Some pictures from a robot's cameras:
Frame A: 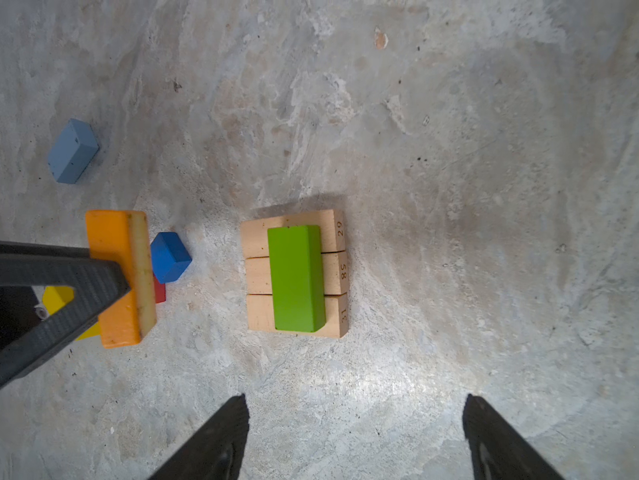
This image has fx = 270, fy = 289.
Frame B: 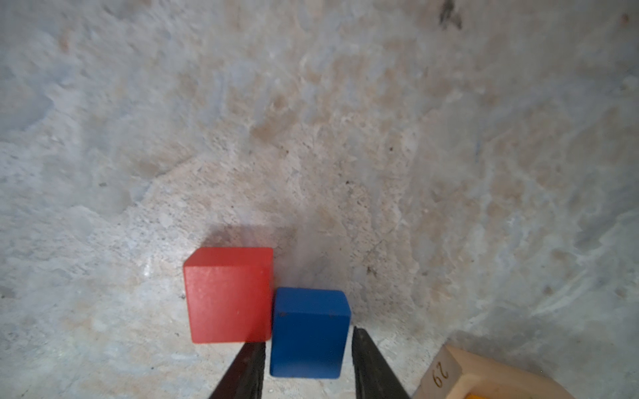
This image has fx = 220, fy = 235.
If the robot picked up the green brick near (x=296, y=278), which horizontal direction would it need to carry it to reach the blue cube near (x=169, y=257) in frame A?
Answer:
Left
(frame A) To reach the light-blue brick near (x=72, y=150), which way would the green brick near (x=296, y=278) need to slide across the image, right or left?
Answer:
Left
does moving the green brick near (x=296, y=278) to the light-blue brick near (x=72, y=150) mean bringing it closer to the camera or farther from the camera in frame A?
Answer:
Farther
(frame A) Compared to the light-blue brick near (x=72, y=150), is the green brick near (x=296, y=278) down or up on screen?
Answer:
Down
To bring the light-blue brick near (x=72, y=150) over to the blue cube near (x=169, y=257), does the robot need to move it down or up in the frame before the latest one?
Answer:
Down
